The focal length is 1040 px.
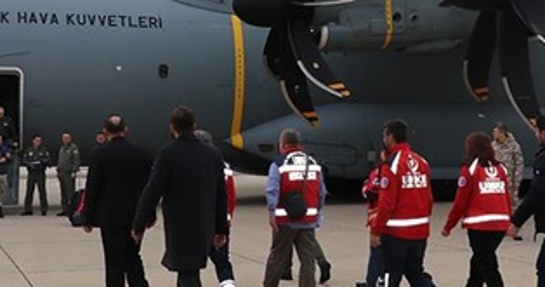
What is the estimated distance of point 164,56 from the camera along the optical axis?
17.6 meters

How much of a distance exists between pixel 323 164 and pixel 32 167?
4915 mm

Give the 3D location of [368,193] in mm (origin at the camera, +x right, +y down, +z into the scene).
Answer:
(751, 391, 8149)

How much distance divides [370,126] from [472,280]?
10.5 m

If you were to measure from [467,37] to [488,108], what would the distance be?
3185 mm

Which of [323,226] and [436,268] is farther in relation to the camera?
[323,226]

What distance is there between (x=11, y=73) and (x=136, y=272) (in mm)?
9911

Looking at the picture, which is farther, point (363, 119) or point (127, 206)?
point (363, 119)

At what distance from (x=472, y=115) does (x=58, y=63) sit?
7406 mm

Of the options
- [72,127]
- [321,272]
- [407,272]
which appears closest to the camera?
[407,272]

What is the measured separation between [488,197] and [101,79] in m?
10.7

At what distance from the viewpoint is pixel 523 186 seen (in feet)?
64.0

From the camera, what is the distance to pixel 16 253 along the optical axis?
11.6 meters

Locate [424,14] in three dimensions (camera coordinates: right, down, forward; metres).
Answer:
(2.29, -1.94, 15.64)

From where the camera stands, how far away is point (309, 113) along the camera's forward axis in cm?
1589

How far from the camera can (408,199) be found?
23.5ft

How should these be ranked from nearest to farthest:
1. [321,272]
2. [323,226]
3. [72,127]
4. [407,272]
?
1. [407,272]
2. [321,272]
3. [323,226]
4. [72,127]

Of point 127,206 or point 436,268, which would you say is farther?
point 436,268

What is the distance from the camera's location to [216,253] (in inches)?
311

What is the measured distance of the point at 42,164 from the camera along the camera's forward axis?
665 inches

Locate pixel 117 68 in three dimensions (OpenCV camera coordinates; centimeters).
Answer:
(-259, -124, 1727)

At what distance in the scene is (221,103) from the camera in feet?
58.6

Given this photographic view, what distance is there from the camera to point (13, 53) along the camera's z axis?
16.8 m
